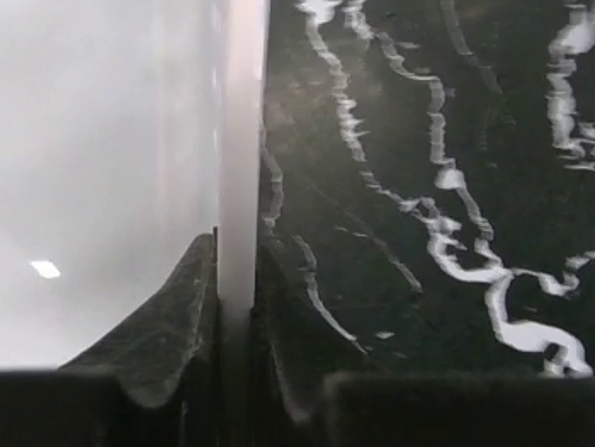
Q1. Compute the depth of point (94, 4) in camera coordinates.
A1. 6.5 inches

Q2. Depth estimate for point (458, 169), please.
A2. 8.3 inches

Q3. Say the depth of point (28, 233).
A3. 7.4 inches

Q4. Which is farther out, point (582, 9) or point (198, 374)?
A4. point (582, 9)

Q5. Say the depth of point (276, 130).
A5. 7.6 inches

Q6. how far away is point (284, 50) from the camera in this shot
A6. 7.2 inches

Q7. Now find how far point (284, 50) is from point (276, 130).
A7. 0.9 inches

